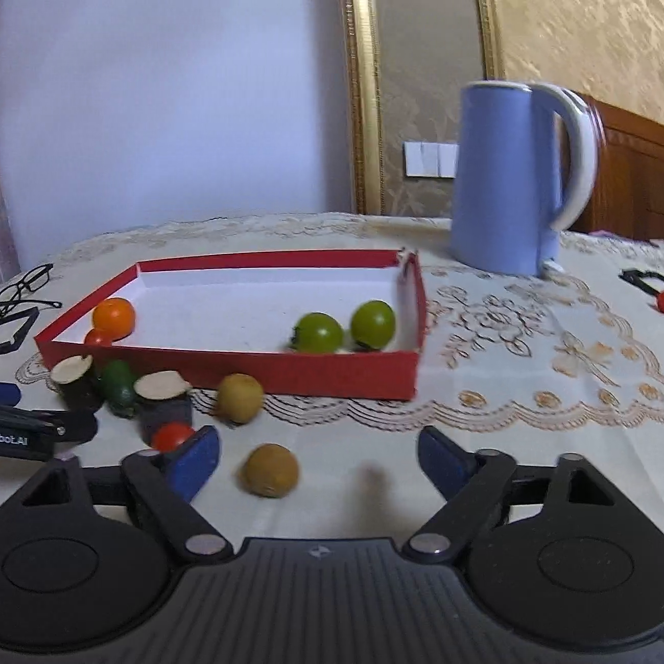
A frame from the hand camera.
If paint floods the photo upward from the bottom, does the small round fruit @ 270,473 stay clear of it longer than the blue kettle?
no
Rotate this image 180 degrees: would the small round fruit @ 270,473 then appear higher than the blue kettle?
yes
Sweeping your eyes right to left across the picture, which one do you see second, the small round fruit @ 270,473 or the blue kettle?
the small round fruit
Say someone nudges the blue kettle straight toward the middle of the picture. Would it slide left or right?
left
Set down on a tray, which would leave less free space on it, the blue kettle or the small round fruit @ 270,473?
the blue kettle
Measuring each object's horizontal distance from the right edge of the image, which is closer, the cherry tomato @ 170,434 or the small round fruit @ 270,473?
the small round fruit
